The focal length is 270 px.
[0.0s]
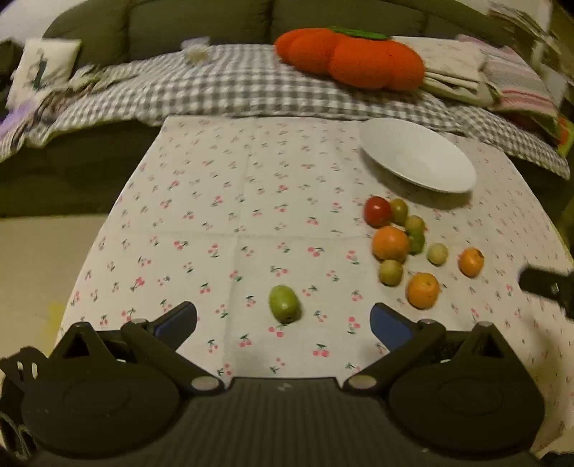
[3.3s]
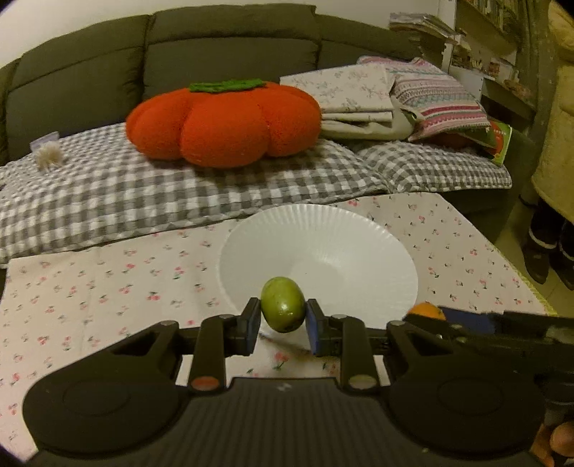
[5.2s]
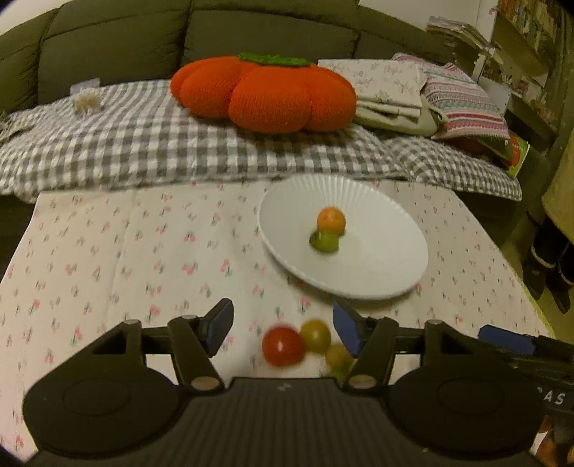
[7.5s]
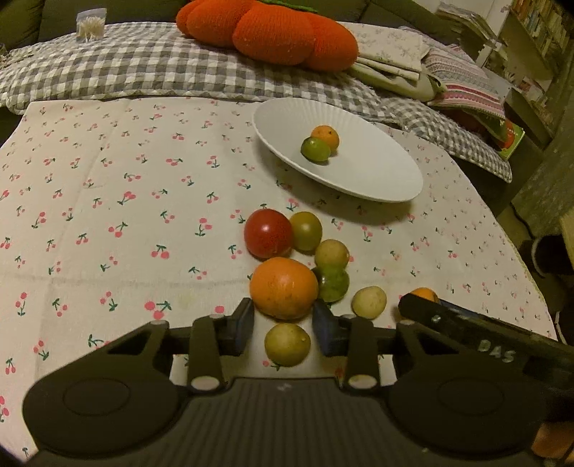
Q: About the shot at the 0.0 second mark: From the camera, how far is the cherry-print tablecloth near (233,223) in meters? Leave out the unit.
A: 0.311
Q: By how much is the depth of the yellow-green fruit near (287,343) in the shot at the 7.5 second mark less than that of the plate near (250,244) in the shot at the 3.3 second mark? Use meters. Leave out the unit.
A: 0.160
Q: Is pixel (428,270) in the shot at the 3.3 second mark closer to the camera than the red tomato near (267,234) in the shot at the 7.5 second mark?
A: no
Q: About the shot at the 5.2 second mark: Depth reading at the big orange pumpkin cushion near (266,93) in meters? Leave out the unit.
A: 0.351
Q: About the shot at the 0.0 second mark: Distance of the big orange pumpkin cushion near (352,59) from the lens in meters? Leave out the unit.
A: 0.417
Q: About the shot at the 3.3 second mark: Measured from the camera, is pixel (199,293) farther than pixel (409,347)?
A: yes
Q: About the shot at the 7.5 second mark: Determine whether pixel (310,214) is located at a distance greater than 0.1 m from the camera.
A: yes
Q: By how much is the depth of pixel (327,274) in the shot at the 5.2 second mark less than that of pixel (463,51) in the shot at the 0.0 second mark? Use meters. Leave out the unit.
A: 0.251
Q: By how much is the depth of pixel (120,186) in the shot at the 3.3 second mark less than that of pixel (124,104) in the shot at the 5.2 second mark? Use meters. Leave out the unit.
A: 0.119
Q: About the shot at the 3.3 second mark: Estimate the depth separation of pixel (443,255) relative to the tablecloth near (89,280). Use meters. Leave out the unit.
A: 0.075
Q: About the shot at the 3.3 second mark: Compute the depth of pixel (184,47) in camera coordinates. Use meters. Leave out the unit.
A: 0.641
